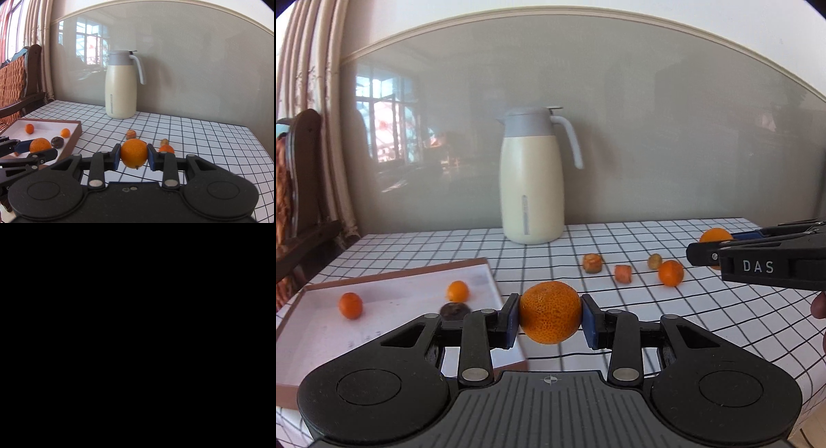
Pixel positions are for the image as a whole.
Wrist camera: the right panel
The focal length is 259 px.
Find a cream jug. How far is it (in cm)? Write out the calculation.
Pixel: (532, 180)
Endpoints: (539, 106), (543, 243)
Size in pixels = √((543 - 539)² + (243 - 106)²) = 137 px
Physical size ≈ 27.6 cm
Depth = focal length × physical size / size in pixels = 259 × 27.6 / 137 = 52.2 cm
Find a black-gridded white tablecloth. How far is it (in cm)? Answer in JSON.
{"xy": [706, 310], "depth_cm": 31.1}
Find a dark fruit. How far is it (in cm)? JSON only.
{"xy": [455, 310], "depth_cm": 29.3}
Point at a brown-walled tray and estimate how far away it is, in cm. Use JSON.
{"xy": [397, 276], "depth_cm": 34.1}
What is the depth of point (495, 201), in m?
0.65
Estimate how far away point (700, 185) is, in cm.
65.1
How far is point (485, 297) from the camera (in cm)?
36.0
